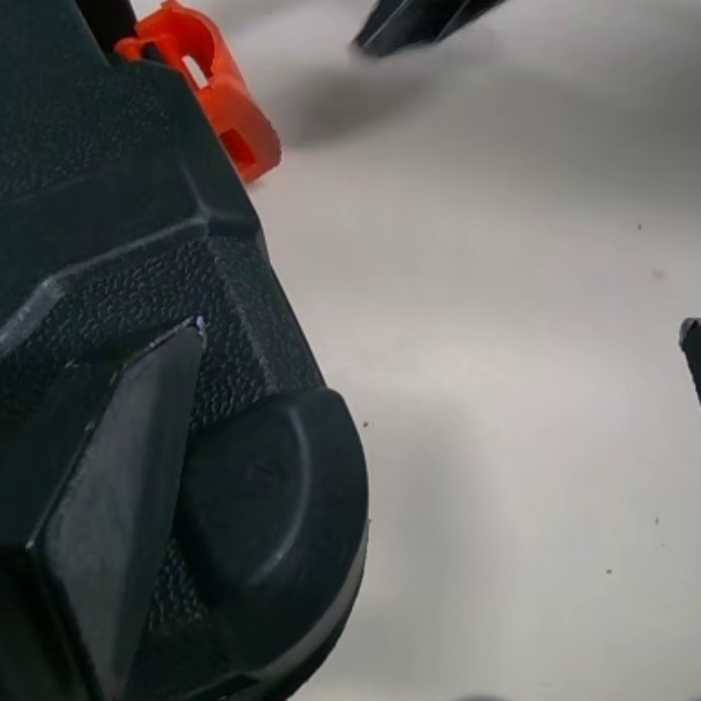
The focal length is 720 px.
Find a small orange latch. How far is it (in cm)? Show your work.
Position in the image: (184, 33)
Edges: (147, 19), (278, 152)
Span in the image = sqrt((278 - 147)^2 + (152 - 19)^2) = 187 px
Actual span ≈ 4.0 cm
Distance from the camera = focal length * actual span / span in the image = 720 * 4.0 / 187 = 15.4 cm
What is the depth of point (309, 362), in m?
0.109
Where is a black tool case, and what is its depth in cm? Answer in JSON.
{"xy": [28, 200], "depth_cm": 10.9}
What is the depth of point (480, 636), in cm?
13.4
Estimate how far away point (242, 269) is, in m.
0.110
